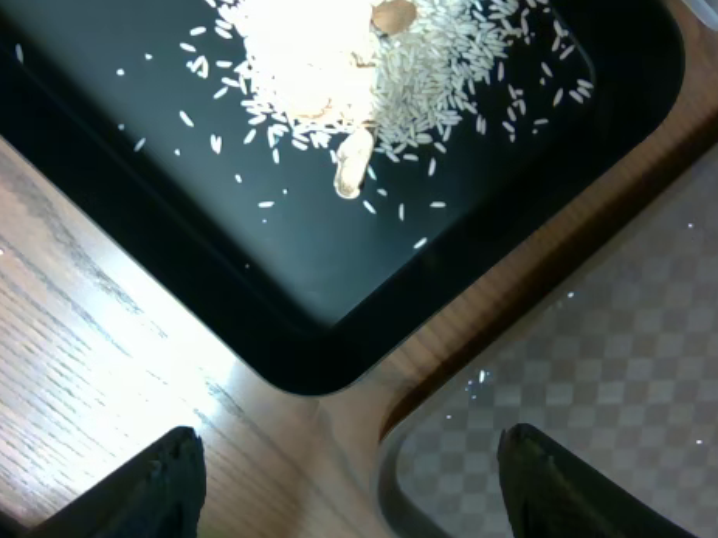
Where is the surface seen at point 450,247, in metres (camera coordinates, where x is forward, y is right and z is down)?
(0.215, 0.039, -0.009)

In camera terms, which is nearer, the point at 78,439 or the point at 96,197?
the point at 96,197

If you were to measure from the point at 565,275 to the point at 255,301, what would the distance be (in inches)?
5.50

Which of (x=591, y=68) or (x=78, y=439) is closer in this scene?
(x=591, y=68)

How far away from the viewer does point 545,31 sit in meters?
0.198

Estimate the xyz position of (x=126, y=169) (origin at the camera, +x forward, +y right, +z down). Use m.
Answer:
(0.203, -0.095, -0.040)

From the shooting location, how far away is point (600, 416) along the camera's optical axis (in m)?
0.248

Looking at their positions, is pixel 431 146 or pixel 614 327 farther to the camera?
pixel 614 327

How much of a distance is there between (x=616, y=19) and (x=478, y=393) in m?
0.164

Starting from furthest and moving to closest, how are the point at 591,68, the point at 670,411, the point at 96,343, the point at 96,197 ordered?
the point at 670,411 → the point at 96,343 → the point at 591,68 → the point at 96,197

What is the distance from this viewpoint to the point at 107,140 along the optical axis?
0.657 ft

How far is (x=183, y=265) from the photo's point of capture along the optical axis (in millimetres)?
199

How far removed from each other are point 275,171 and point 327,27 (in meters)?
0.058

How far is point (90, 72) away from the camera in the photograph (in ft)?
0.632

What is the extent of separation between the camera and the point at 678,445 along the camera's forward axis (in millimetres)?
255

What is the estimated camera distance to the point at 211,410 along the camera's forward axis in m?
0.240

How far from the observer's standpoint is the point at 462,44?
196mm

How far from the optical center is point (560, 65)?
20.2cm

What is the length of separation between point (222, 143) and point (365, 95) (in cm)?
6.0

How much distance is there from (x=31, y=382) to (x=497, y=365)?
219 millimetres

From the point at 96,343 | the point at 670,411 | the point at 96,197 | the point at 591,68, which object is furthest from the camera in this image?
the point at 670,411

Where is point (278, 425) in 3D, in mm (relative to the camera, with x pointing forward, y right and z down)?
(244, -39, 76)

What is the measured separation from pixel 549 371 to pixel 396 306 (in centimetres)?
8.6
